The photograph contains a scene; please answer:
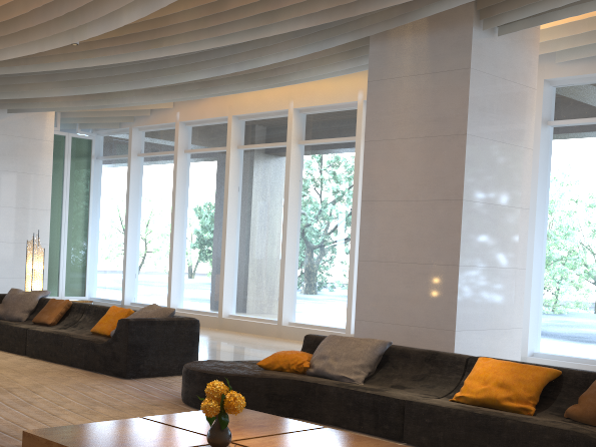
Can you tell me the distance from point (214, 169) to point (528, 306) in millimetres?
6373

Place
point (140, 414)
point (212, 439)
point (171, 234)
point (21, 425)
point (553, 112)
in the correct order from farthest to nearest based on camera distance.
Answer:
point (171, 234) → point (553, 112) → point (140, 414) → point (21, 425) → point (212, 439)

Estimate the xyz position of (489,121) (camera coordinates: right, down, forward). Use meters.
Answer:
(1.87, -0.99, 8.88)

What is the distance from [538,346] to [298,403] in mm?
5044

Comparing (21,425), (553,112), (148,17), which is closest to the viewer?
(21,425)

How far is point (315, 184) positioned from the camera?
44.4ft

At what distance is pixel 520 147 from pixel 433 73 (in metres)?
1.25

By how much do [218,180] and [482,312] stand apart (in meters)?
7.15

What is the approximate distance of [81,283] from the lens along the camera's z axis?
1712cm

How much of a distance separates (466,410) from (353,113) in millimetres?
7916

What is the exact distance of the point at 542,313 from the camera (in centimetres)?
1083

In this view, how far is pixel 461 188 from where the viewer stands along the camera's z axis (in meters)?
8.59

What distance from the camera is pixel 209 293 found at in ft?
49.4

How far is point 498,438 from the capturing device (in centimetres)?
550

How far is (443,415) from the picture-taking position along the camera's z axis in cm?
579

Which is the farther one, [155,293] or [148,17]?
[155,293]

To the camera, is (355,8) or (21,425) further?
(355,8)

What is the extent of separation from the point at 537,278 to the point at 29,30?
666 cm

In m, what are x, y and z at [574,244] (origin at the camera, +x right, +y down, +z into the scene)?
(3.25, 0.25, 10.62)

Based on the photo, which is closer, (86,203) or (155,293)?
(155,293)

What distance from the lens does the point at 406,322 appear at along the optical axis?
8927mm

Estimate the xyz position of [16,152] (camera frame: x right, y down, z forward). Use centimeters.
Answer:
(-497, -125, 1558)

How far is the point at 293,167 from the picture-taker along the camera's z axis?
1367 cm
